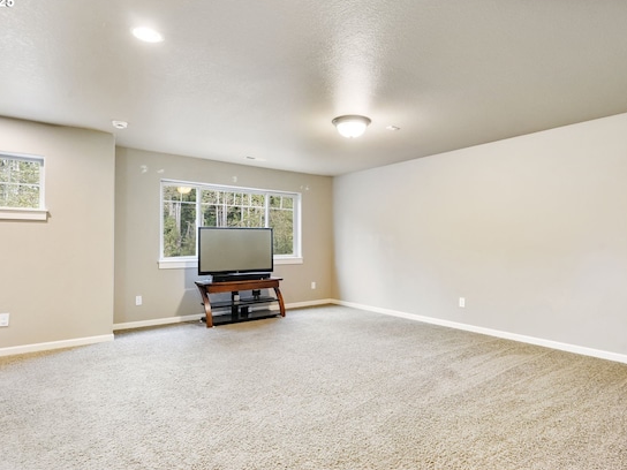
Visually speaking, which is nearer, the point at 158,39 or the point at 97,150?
the point at 158,39

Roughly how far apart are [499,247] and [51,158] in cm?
491

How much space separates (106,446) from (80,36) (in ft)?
7.49

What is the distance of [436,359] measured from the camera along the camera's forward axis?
3.46 meters

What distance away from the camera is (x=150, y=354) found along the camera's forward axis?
12.3ft

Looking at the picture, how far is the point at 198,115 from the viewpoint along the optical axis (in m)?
3.63

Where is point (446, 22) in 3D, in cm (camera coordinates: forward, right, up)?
(203, 72, 114)

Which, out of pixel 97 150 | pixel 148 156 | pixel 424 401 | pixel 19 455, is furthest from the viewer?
pixel 148 156

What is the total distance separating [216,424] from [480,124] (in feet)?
11.5

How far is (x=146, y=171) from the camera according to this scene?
5.07 m

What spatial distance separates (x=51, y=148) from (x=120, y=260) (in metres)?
1.51

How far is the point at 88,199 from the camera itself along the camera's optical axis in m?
4.15

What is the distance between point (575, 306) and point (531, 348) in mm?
596

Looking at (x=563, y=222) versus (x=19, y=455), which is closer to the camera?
(x=19, y=455)

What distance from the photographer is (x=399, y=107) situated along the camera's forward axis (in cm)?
332

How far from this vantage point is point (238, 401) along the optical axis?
103 inches

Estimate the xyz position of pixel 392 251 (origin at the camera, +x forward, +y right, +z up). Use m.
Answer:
(5.66, 1.19, -0.25)

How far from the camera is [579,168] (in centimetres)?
366

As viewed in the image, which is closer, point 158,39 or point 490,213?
point 158,39

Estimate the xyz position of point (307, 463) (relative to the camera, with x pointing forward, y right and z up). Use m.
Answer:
(1.86, -0.03, -1.12)

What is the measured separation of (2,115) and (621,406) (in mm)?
5616

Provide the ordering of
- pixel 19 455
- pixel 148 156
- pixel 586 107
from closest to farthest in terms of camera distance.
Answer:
pixel 19 455, pixel 586 107, pixel 148 156

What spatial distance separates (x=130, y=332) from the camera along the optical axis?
468 cm
